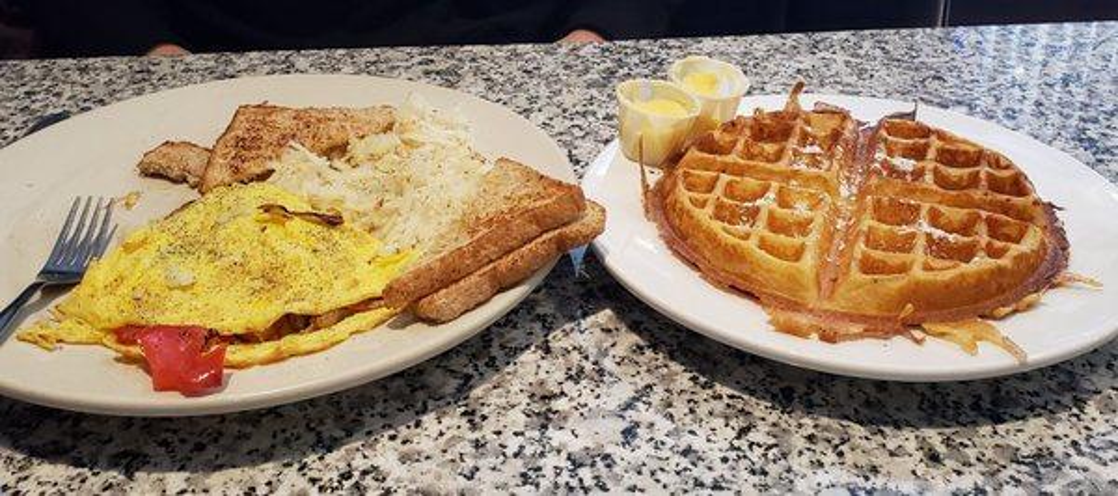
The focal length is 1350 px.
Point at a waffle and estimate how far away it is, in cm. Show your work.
Position in the image: (856, 222)
Opposite edges: (654, 192), (1064, 252)
Apparent size = √((1064 - 654)² + (252 - 192)²) = 414 px
Physical size ≈ 18.7 cm
Depth = focal length · physical size / apparent size = 1350 · 18.7 / 414 = 61.0 cm
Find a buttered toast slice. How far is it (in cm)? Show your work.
Position in the image: (490, 228)
Opposite edges: (384, 301), (561, 181)
Apparent size = √((561 - 384)² + (301 - 181)²) = 214 px
Physical size ≈ 9.0 cm
Depth = focal length · physical size / apparent size = 1350 · 9.0 / 214 = 56.8 cm
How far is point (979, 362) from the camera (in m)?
0.519
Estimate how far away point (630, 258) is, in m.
0.584
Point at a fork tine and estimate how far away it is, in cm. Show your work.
Position in the image: (88, 235)
Opposite edges: (77, 265), (103, 198)
Apparent size = √((103 - 77)² + (265 - 198)²) = 72 px
Physical size ≈ 3.2 cm
Depth = focal length · physical size / apparent size = 1350 · 3.2 / 72 = 60.0 cm
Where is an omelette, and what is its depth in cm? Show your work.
Position in the image: (231, 280)
Opposite edges: (19, 336), (410, 254)
Apparent size = √((410 - 19)² + (336 - 254)²) = 400 px
Physical size ≈ 16.4 cm
Depth = focal length · physical size / apparent size = 1350 · 16.4 / 400 = 55.3 cm
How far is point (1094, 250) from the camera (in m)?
0.589
